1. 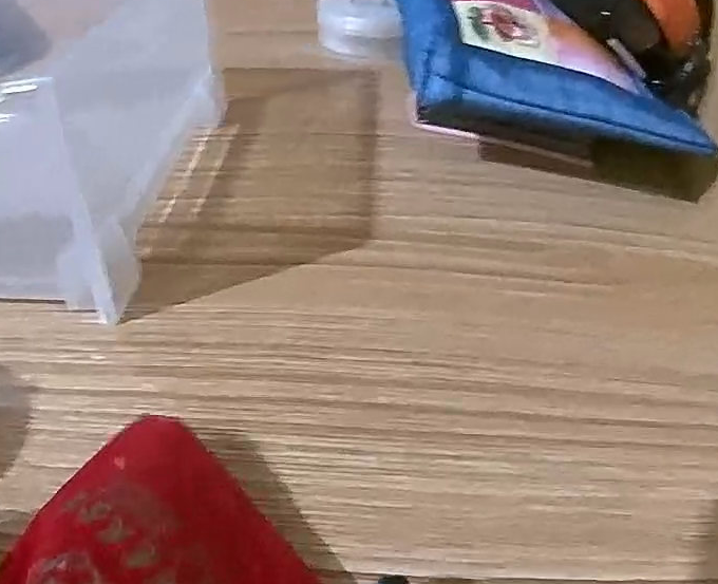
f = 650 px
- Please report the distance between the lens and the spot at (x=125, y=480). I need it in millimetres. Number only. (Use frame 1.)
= 109
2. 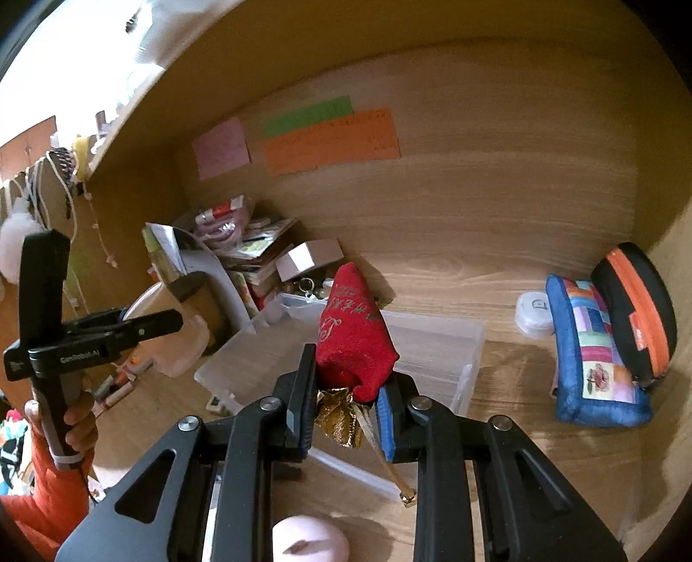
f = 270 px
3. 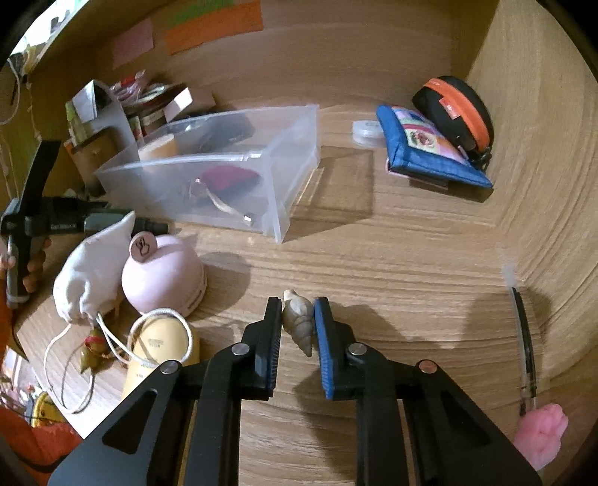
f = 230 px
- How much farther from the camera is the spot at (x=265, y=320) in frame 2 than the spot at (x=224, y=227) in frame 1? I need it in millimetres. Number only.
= 107
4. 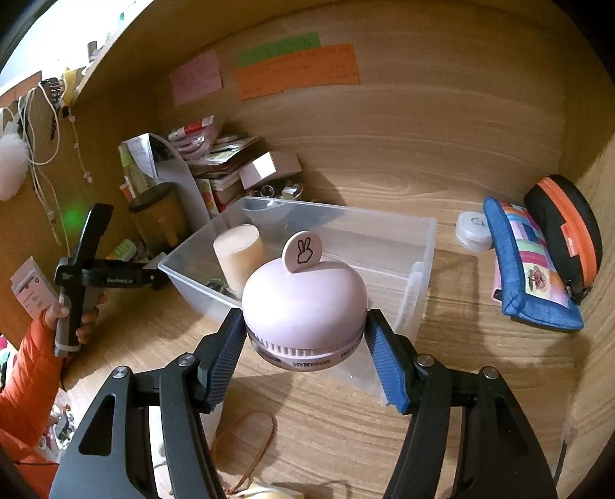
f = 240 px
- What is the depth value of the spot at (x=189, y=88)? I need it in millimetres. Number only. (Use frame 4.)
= 345
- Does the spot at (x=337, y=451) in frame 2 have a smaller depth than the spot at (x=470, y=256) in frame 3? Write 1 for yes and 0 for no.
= 0
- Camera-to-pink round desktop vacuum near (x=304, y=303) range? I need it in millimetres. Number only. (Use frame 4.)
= 93
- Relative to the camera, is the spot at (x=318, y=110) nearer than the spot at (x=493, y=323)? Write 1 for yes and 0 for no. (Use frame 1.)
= 0
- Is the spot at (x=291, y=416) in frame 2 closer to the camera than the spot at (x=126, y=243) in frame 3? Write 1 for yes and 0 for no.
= 1
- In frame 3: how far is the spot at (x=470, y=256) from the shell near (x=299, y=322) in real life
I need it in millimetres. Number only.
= 162
